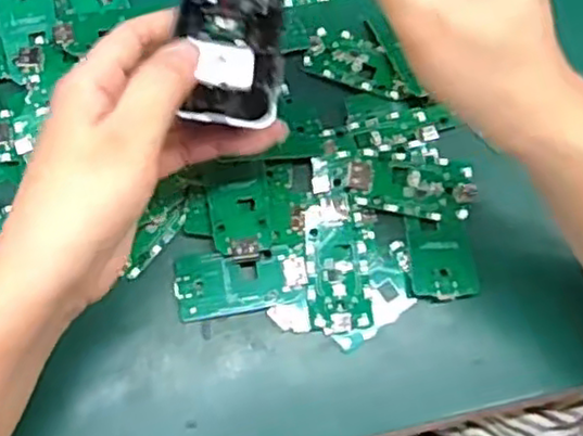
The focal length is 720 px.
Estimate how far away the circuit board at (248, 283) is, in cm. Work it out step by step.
Edge pixels: (173, 289), (307, 279)
Actual size ≈ 6.6 cm
Size in the image = √((307 - 173)² + (289 - 279)²) = 134 px
Distance = focal length · actual size / size in the image = 720 · 6.6 / 134 = 35.5 cm
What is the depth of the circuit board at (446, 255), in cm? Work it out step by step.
Edge pixels: (441, 219), (441, 302)
Actual size ≈ 4.1 cm
Size in the image = 302 - 219 = 83 px
Distance = focal length · actual size / size in the image = 720 · 4.1 / 83 = 35.6 cm
